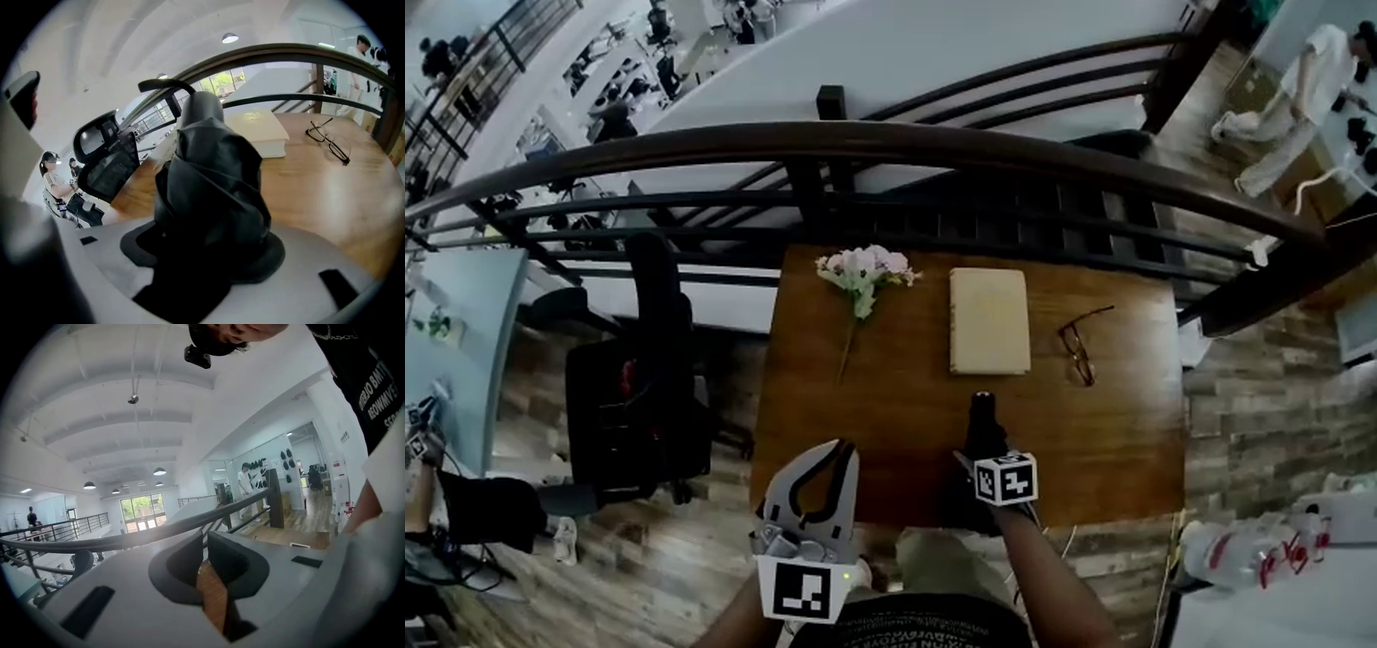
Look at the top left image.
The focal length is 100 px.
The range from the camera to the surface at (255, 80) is 111.6 centimeters.
